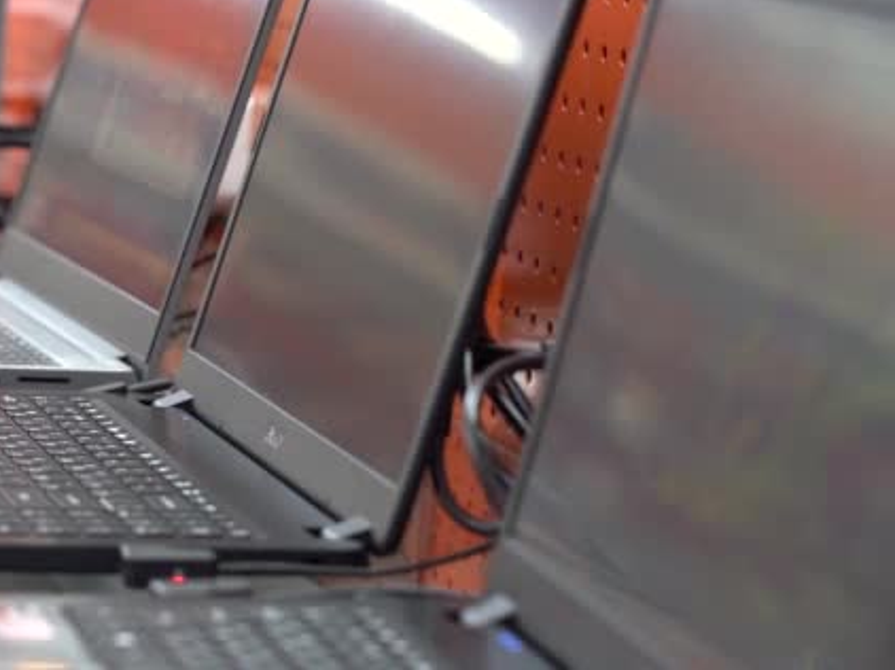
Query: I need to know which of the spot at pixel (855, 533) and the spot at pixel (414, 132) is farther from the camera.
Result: spot at pixel (414, 132)
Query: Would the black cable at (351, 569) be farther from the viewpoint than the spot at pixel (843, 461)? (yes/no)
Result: yes
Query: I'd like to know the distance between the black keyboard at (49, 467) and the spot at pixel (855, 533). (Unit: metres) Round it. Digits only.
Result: 0.4
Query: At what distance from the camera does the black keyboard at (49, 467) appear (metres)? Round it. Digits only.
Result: 1.3
